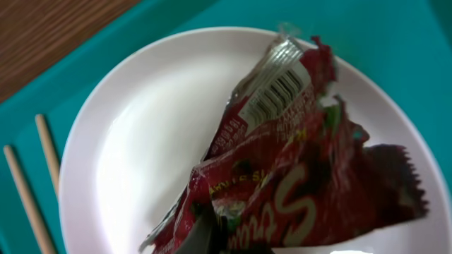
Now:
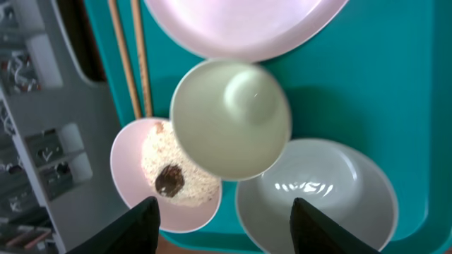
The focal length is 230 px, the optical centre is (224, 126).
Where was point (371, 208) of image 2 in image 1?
out of view
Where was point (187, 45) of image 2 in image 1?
out of view
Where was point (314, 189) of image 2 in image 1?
out of view
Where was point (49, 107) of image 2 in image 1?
out of view
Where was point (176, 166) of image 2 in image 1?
out of view
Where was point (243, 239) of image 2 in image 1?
out of view
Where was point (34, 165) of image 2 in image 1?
out of view
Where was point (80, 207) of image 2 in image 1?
out of view
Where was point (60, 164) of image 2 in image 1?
out of view
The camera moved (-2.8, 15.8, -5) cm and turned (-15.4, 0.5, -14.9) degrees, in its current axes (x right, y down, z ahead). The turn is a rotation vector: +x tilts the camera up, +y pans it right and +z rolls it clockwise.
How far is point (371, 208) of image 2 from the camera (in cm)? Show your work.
Match in image 1: out of view, so can't triangulate
Depth ≈ 20.3 cm
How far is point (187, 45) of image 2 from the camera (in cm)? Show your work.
Match in image 1: out of view, so can't triangulate
Depth ≈ 20.1 cm
